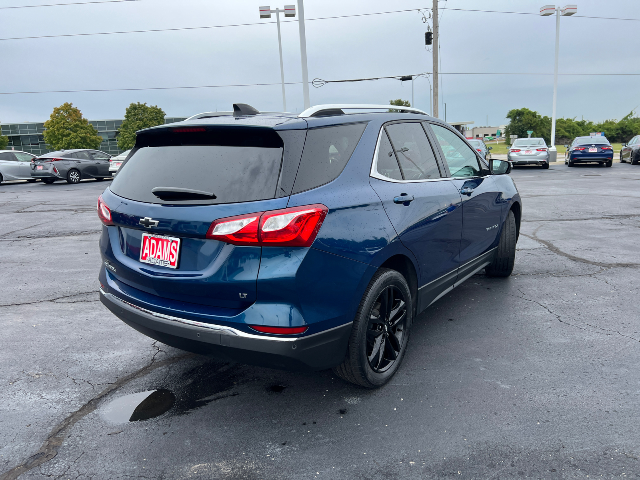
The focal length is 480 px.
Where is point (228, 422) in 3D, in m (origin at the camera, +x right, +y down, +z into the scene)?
(-0.54, 1.07, 2.79)

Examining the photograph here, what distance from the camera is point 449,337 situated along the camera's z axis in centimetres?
394

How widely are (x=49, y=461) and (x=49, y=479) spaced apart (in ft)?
0.54

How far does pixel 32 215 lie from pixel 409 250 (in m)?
10.9

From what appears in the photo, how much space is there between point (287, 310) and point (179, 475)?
3.15 feet

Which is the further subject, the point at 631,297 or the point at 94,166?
the point at 94,166

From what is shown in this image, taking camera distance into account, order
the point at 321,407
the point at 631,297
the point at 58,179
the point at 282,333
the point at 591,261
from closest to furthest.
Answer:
the point at 282,333 → the point at 321,407 → the point at 631,297 → the point at 591,261 → the point at 58,179

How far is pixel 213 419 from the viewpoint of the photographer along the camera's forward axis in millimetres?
2828

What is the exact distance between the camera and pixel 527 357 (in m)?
3.54

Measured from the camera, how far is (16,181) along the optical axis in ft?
78.1

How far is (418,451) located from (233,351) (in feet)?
3.61

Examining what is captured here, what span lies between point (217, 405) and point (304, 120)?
1.83 meters

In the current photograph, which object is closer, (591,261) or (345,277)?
(345,277)

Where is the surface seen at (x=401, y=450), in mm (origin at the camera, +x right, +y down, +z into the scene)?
(427, 1107, 2514)

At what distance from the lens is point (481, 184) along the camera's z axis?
14.8 ft

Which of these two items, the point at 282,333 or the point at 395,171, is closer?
the point at 282,333

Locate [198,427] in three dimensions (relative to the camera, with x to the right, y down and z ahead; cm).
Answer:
(-70, 108, 274)

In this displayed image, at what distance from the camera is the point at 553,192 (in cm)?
1392

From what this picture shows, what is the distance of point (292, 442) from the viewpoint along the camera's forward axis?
260 cm

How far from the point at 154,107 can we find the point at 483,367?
7381 cm

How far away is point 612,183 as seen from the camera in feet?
52.4

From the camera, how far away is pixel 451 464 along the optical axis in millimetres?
2391

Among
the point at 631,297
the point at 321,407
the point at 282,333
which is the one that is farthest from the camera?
the point at 631,297
